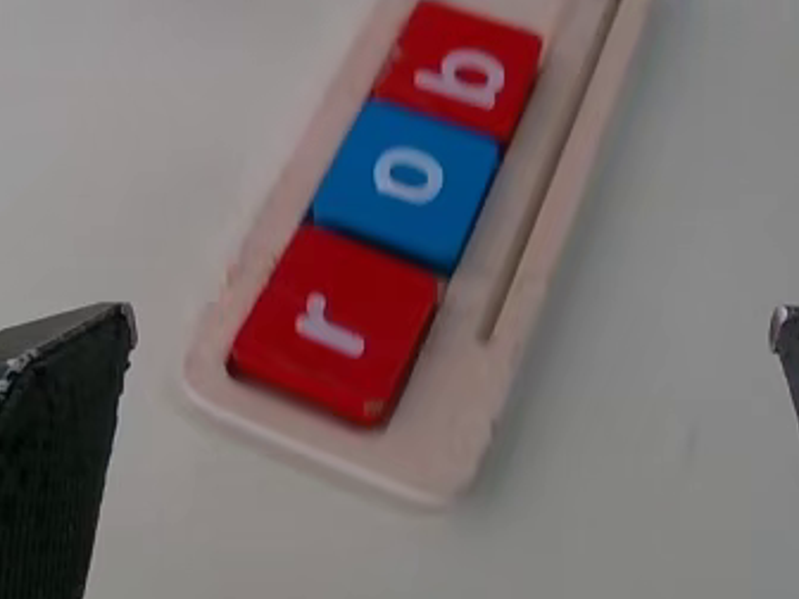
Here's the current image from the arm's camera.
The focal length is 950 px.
**Question:** 50 mm of clearance, enough for the red tile at pixel [336, 324]?
**Answer:** yes

